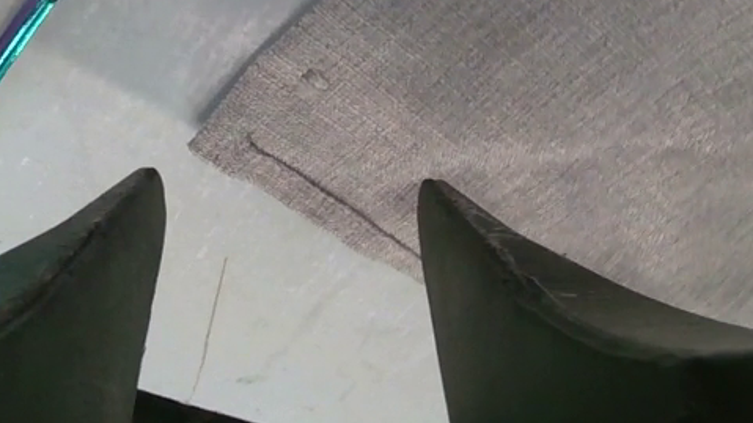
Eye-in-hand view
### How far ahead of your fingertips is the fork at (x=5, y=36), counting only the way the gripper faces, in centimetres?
2.8

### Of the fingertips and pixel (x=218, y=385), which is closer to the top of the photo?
the fingertips

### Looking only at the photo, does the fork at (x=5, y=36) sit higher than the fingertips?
yes

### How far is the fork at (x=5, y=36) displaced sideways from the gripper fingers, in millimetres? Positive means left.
62

